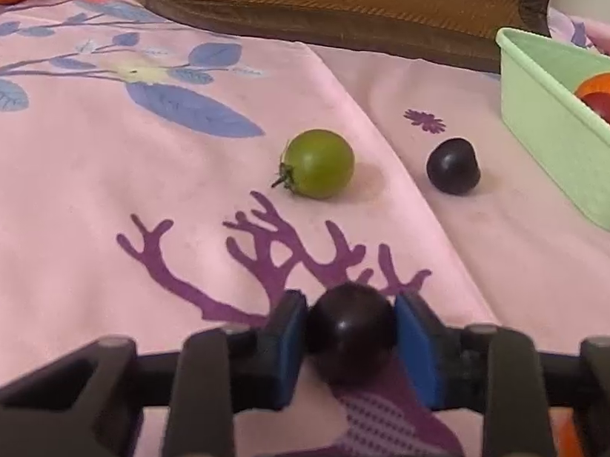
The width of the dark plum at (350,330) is 26 millimeters.
